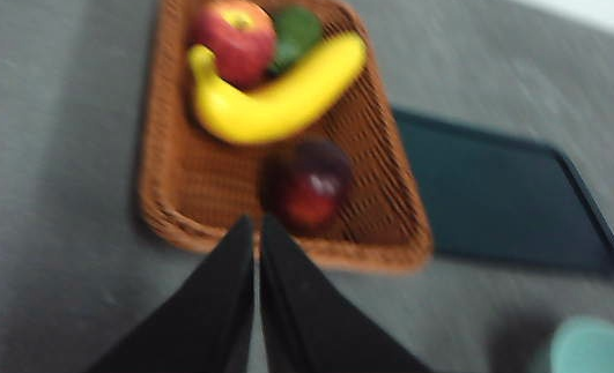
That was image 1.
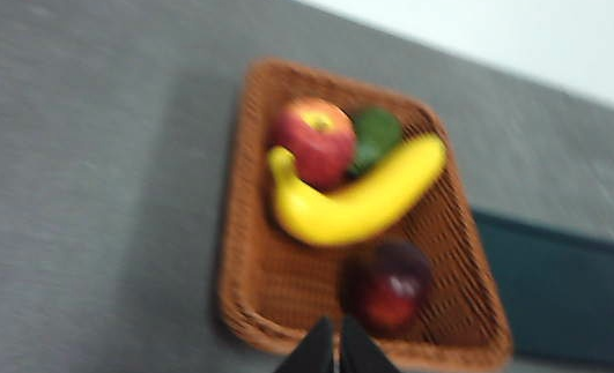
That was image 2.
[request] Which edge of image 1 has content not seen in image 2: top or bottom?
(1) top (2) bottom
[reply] 2
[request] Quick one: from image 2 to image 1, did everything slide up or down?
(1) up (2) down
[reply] 1
